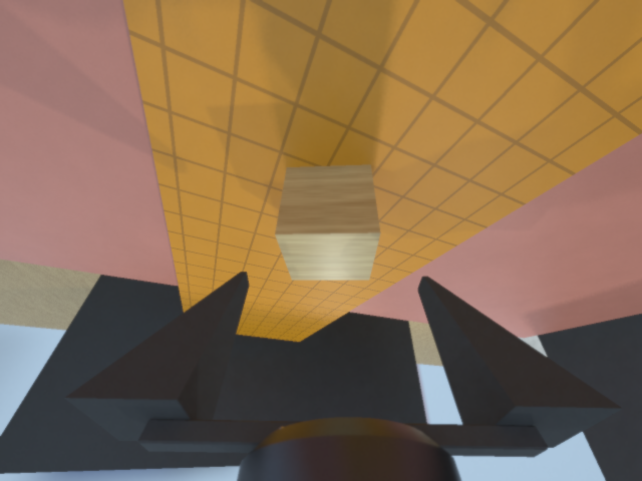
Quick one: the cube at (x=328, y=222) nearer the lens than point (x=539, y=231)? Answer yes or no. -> yes
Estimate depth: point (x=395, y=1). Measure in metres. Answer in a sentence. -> The range from the camera to point (x=395, y=1) is 0.076 m.
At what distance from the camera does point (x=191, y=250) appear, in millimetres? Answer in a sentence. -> The range from the camera to point (x=191, y=250) is 205 mm.
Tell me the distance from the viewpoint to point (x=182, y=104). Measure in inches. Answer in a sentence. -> From the lens, point (x=182, y=104) is about 4.1 in away.
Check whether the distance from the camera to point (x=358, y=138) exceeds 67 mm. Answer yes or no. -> yes
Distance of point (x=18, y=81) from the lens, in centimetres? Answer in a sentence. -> Point (x=18, y=81) appears at a camera distance of 10.1 cm.
